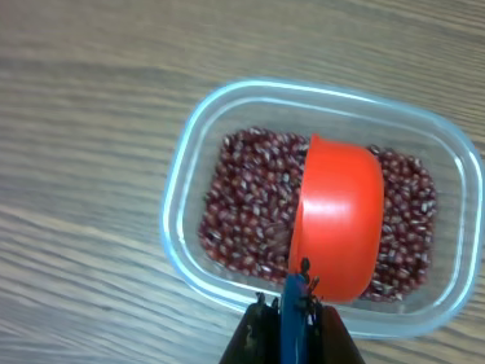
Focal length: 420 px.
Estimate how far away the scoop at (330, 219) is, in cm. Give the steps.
Real size ≈ 2.9 cm
Opposite edges: (296, 214), (380, 228)
Size in the image = √((380 − 296)² + (228 − 214)²) = 85 px
Distance = focal length × real size ÷ size in the image = 420 × 2.9 ÷ 85 = 14.3 cm
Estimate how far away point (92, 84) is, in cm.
29.6
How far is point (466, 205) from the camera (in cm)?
21.6
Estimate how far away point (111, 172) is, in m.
0.28
